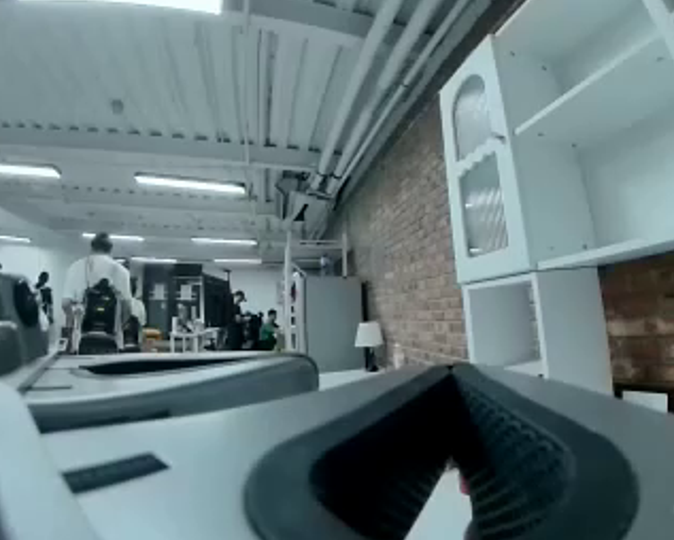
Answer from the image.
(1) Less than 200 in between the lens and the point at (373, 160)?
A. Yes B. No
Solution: A
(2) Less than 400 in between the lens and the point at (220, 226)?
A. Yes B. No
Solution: A
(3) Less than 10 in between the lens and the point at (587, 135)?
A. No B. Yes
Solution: A
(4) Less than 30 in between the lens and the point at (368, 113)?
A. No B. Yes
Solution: A
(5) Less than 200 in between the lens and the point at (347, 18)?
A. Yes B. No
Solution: A
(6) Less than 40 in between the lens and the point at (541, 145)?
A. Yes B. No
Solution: A
